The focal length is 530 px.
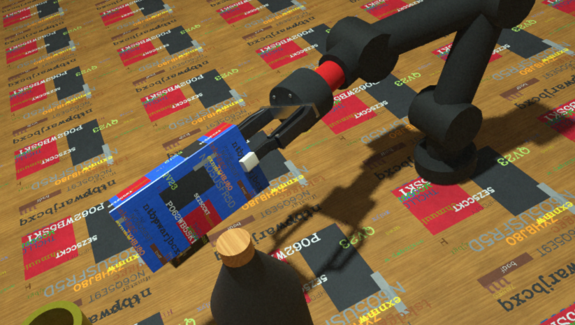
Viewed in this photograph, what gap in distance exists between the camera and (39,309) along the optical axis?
0.787 m

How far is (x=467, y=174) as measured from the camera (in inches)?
33.96

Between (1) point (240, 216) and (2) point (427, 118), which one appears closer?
(2) point (427, 118)

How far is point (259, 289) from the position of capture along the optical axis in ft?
1.523

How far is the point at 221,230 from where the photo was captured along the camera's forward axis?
89.7 centimetres

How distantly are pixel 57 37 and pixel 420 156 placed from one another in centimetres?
125.0

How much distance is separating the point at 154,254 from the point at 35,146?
74.7 cm

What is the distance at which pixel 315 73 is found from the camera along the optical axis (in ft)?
2.351

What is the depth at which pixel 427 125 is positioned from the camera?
2.695 feet

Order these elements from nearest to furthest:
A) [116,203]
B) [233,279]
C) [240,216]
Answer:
[233,279] → [116,203] → [240,216]

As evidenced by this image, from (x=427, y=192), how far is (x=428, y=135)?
0.316 ft

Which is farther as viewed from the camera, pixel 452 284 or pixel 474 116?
pixel 474 116

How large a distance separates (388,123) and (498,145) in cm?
20.2

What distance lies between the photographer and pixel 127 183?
104.2 cm

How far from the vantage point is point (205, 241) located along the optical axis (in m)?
0.878

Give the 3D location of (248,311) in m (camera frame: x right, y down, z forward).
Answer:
(-0.034, 0.130, 0.466)

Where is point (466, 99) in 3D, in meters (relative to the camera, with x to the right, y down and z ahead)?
(0.266, -0.094, 0.797)
